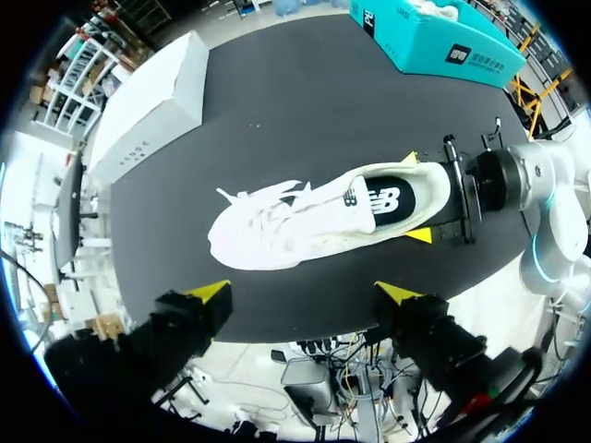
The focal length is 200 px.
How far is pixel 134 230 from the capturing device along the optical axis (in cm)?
33.1

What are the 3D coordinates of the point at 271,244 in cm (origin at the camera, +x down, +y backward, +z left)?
(2.8, -20.3, 2.9)

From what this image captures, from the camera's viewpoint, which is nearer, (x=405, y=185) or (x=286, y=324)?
(x=405, y=185)

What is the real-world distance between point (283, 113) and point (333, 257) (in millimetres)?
240

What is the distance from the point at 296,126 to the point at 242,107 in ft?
0.39

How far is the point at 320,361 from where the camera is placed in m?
0.81

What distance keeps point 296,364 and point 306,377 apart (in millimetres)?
135

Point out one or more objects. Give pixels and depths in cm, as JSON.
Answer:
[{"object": "dark insole", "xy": [383, 197], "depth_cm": 22.0}]

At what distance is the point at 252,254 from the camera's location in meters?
0.21

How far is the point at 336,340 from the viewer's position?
2.697 feet

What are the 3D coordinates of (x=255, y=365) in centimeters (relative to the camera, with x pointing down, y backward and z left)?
(99.9, -101.2, 30.0)

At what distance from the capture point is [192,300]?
7.2cm

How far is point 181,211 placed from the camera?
12.10 inches

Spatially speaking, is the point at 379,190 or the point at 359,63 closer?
the point at 379,190

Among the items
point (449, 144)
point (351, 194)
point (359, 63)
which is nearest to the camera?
point (351, 194)

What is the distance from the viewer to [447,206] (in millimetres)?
238

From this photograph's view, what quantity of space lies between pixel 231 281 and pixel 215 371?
4.763 feet

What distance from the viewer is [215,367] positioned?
1.05 meters
